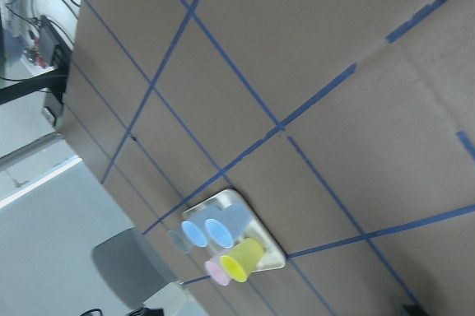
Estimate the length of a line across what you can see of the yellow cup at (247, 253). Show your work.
Actual size: about 10.3 cm
Opposite edges: (228, 274), (258, 243)
Size in pixels = sqrt((258 - 228)^2 + (274 - 243)^2) = 43 px
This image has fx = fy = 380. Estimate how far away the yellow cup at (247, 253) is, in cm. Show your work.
Distance from the camera = focal length * actual size / size in pixels = 380 * 10.3 / 43 = 91.0 cm
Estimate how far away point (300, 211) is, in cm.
73.1
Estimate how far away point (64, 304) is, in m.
2.204
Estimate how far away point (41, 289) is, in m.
2.176
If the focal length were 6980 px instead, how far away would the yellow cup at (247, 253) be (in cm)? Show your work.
Distance from the camera = focal length * actual size / size in pixels = 6980 * 10.3 / 43 = 1672.0 cm
